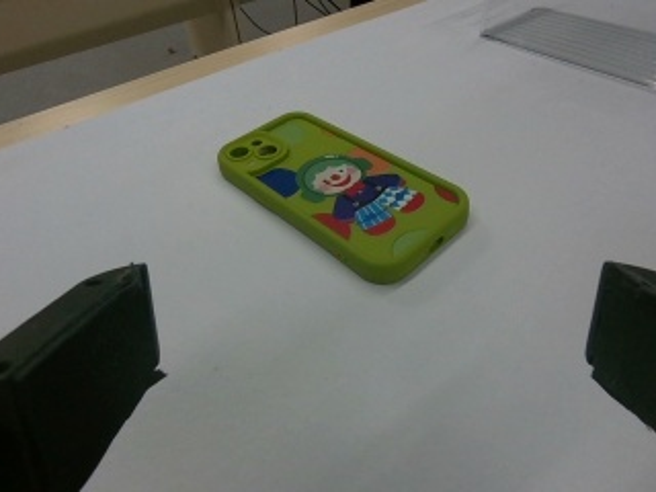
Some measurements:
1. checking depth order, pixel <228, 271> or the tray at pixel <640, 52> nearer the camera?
Should be pixel <228, 271>.
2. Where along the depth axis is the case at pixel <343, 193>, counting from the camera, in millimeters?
247 mm from the camera.
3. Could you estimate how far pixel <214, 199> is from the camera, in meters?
Close to 0.268 m.
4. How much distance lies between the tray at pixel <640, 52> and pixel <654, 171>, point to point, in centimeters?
Looks like 17.0 cm.
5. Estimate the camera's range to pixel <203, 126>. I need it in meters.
Depth: 0.332 m.
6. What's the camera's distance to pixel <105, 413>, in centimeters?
Estimated at 7.4 cm.
